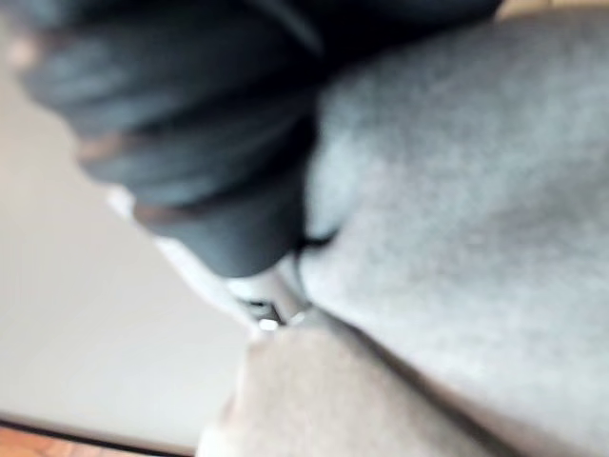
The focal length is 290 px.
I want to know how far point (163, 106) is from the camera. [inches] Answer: 2.0
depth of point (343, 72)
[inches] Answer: 2.4
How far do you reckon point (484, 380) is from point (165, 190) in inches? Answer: 3.2
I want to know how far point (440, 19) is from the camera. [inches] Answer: 2.1
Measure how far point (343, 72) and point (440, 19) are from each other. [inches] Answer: 0.8
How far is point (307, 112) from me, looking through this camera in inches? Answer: 2.5
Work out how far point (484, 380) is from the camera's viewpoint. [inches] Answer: 2.6
